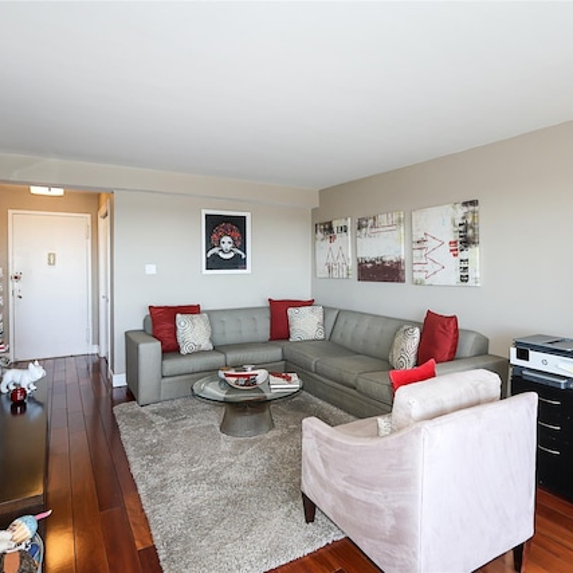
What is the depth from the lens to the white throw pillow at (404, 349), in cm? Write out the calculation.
Edge pixels: (407, 324), (401, 369)
Real size across the line of sight: about 38.2 cm
Apparent size = sqrt((407 - 401)^2 + (369 - 324)^2) = 45 px
Focal length: about 420 px
Distance = focal length * real size / apparent size = 420 * 38.2 / 45 = 356.5 cm
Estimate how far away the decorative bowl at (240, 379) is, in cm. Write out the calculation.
Edge pixels: (218, 377), (268, 376)
Real size across the line of sight: about 39.2 cm
Apparent size = sqrt((268 - 218)^2 + (377 - 376)^2) = 50 px
Distance = focal length * real size / apparent size = 420 * 39.2 / 50 = 329.3 cm
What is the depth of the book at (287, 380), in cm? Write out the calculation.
Edge pixels: (268, 382), (301, 381)
Real size across the line of sight: about 26.4 cm
Apparent size = sqrt((301 - 268)^2 + (382 - 381)^2) = 33 px
Distance = focal length * real size / apparent size = 420 * 26.4 / 33 = 336.0 cm
